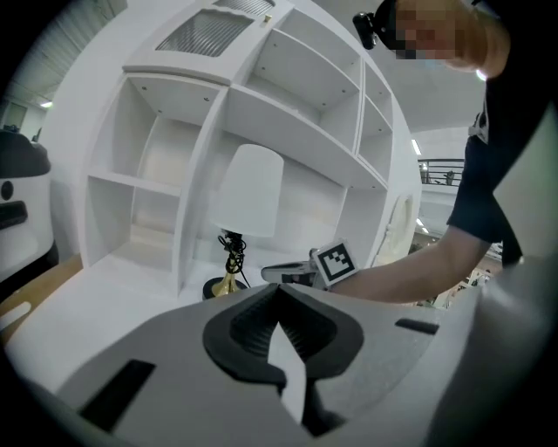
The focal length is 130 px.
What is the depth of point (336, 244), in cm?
22.0
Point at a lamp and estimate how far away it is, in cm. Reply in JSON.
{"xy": [251, 193], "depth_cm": 23.1}
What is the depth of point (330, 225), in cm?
70.8
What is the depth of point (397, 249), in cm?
117.8
